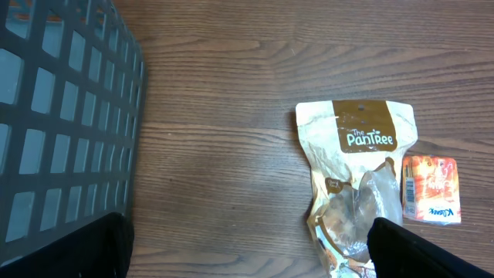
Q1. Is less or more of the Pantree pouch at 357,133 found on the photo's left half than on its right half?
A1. less

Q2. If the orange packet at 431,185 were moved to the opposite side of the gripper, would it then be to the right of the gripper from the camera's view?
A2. no

